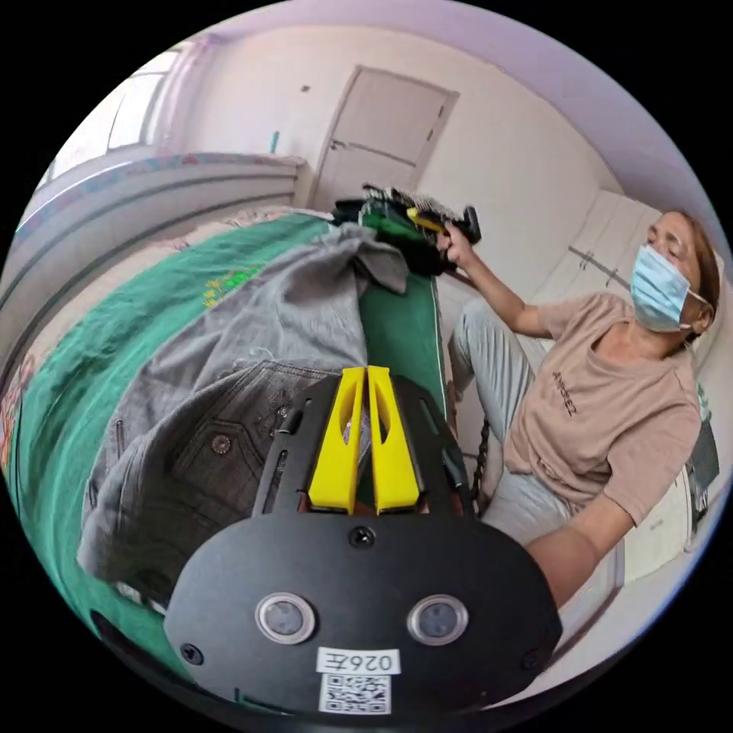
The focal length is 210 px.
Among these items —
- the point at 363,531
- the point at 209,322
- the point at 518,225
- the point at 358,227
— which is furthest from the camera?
the point at 518,225

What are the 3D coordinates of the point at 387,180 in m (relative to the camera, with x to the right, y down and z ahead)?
(0.232, -2.534, 2.133)

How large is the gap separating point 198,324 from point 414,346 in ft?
1.614

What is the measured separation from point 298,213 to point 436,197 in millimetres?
2231

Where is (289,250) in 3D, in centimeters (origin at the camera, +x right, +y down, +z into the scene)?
(-29.1, -44.7, 67.4)

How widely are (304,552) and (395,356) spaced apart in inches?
18.21

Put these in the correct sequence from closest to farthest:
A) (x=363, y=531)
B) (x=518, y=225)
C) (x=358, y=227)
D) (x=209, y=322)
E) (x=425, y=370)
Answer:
(x=363, y=531) < (x=209, y=322) < (x=425, y=370) < (x=358, y=227) < (x=518, y=225)

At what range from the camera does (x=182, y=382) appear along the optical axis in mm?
248

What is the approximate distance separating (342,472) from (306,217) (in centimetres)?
141.7

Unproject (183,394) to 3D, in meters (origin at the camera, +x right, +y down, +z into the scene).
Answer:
(-0.266, 0.030, 0.236)

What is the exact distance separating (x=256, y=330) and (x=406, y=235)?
2.560ft

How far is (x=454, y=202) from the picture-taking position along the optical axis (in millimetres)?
2211

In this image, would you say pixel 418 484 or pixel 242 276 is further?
pixel 242 276

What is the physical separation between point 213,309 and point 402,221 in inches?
32.57

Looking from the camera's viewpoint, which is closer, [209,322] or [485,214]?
[209,322]

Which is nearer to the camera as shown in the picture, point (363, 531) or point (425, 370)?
point (363, 531)

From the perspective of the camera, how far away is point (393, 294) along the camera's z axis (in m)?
0.696

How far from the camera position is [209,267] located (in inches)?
18.84

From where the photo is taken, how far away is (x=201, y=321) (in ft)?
1.094

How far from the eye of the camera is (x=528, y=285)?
270.9cm

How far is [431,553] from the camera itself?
42 mm

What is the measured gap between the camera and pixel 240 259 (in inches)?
21.96

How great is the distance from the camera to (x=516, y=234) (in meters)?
2.251
